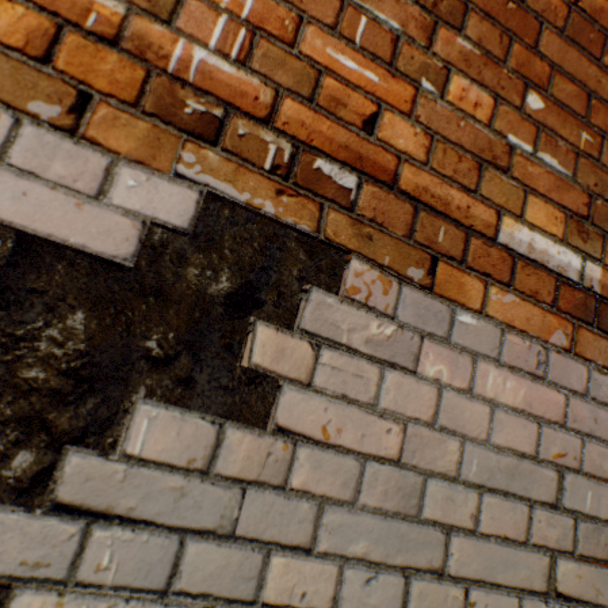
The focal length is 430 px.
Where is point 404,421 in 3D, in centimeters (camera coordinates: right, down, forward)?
(20, 24, 94)

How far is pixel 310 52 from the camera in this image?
2.93 ft

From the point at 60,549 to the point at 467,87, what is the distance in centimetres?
126

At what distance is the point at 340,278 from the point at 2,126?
654 millimetres

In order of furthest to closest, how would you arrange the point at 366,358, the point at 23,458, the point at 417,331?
the point at 417,331 → the point at 366,358 → the point at 23,458

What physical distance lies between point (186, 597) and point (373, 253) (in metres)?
0.69

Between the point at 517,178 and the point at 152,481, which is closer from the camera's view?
the point at 152,481

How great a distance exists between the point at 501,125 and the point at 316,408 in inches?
34.2

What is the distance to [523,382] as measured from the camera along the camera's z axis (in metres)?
1.12

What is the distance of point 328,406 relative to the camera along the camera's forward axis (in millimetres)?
846

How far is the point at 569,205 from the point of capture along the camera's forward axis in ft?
4.10

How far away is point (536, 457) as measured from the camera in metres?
1.12

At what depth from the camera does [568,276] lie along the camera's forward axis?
123cm

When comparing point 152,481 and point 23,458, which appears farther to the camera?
point 152,481

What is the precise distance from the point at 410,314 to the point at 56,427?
2.34 ft

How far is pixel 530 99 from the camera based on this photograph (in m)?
1.19

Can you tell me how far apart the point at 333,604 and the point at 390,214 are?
0.76 metres

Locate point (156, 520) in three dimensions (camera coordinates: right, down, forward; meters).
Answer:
(-0.24, 0.34, 0.69)

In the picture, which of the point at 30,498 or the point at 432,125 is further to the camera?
the point at 432,125

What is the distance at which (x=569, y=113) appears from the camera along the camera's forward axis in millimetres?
1258

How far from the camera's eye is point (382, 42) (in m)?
0.98

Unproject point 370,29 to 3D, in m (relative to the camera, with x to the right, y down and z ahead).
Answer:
(0.15, -0.63, 0.96)

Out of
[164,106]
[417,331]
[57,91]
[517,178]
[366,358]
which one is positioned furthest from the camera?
[517,178]
